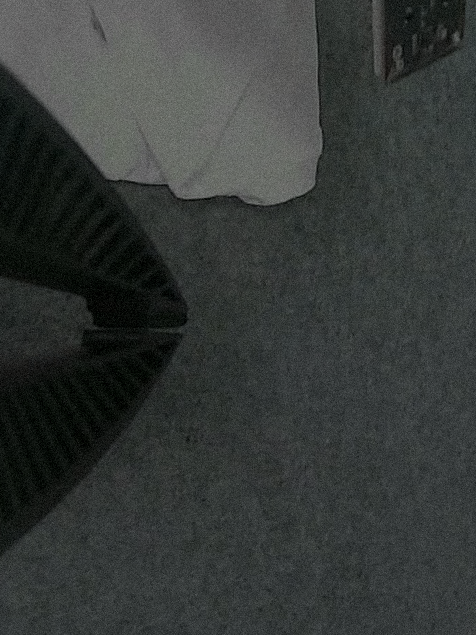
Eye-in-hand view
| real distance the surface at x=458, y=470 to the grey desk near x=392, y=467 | 7.4 centimetres |
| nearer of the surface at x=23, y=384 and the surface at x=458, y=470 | The surface at x=23, y=384 |
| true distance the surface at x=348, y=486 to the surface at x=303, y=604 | 9.0 centimetres |
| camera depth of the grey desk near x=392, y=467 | 45.1 centimetres |
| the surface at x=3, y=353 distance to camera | 31.1 centimetres |
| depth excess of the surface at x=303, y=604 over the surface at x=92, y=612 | 7.5 centimetres |
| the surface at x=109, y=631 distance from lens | 35.8 centimetres |
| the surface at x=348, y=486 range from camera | 43.2 centimetres |
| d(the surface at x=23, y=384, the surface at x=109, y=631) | 32.4 centimetres |
